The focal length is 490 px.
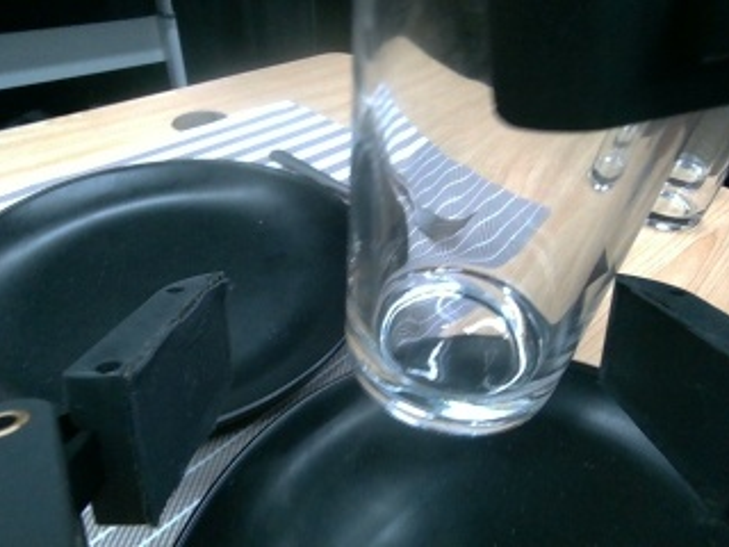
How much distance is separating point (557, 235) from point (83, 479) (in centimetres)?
7.7

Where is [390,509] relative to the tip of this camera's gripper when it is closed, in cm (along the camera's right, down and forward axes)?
(-0.3, 7.2, 5.2)

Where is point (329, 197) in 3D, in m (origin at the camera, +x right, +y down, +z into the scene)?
(-0.021, -0.046, 0.301)

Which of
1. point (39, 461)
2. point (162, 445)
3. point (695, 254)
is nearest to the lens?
point (39, 461)

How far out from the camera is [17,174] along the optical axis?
35.5cm

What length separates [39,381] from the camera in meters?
0.21

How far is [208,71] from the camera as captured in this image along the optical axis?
7.071ft

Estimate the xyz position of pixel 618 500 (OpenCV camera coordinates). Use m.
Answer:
(0.090, 0.080, 0.172)

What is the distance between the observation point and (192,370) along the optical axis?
0.309 ft

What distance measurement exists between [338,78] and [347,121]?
11.9 cm

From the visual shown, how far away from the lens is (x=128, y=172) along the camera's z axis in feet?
1.01

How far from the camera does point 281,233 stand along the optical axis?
298 millimetres

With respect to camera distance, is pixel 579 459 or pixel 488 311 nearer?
pixel 488 311

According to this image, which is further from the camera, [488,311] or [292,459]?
[292,459]

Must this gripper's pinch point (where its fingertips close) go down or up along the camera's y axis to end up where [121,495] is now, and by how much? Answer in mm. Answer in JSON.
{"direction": "down", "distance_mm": 29}

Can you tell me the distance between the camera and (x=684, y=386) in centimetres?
8.6

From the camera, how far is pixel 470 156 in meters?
0.06

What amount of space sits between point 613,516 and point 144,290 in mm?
229

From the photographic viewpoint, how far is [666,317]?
9.1 centimetres

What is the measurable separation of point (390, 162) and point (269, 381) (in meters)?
0.15

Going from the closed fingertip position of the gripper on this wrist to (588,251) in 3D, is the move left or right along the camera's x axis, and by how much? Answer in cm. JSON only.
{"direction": "right", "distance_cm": 2.0}

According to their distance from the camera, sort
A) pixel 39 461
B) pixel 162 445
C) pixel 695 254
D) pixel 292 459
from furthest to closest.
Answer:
pixel 695 254 > pixel 292 459 > pixel 162 445 > pixel 39 461

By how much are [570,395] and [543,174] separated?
0.15 m

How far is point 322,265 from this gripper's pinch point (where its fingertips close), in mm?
165

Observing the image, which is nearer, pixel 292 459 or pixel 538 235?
pixel 538 235

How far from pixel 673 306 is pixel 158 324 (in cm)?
9.6

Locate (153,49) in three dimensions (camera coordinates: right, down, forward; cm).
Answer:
(-74.3, -79.3, 173.9)
